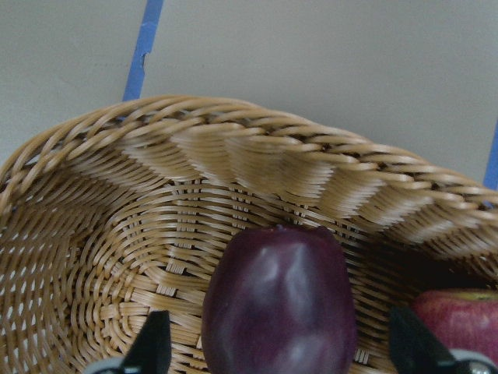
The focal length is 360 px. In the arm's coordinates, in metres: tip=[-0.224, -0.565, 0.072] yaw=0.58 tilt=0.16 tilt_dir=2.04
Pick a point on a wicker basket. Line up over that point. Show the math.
Wicker basket: at (125, 200)
Where the gripper would land: (277, 317)
Offset right in the image ≈ -0.083 m
Offset up in the image ≈ 0.054 m
Image right, in the arm's axes = (cos(yaw), sin(yaw)) = (cos(0.58), sin(0.58)) = (0.836, 0.548)
Image up, in the arm's axes = (-sin(yaw), cos(yaw)) = (-0.548, 0.836)
Move = offset right · image right + offset up · image up = -0.083 · (0.836, 0.548) + 0.054 · (-0.548, 0.836) = (-0.099, 0.000) m
Target = tip + move = (-0.224, -0.565) + (-0.099, 0.000) = (-0.323, -0.565) m
Length of the move = √((-0.099)² + 0.000²) = 0.099 m
Already lined up (within 0.02 m)? 0.099 ≥ 0.02, so no
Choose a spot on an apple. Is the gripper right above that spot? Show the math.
Apple: at (461, 315)
Where the gripper would land: (277, 317)
Offset right in the image ≈ 0.084 m
Offset up in the image ≈ -0.002 m
Image right, in the arm's axes = (cos(yaw), sin(yaw)) = (cos(0.58), sin(0.58)) = (0.836, 0.548)
Image up, in the arm's axes = (-sin(yaw), cos(yaw)) = (-0.548, 0.836)
Move = offset right · image right + offset up · image up = 0.084 · (0.836, 0.548) + (-0.002) · (-0.548, 0.836) = (0.071, 0.044) m
Target = tip + move = (-0.224, -0.565) + (0.071, 0.044) = (-0.153, -0.521) m
Length of the move = √(0.071² + 0.044²) = 0.084 m
Lined up (within 0.02 m)? 0.084 ≥ 0.02, so no
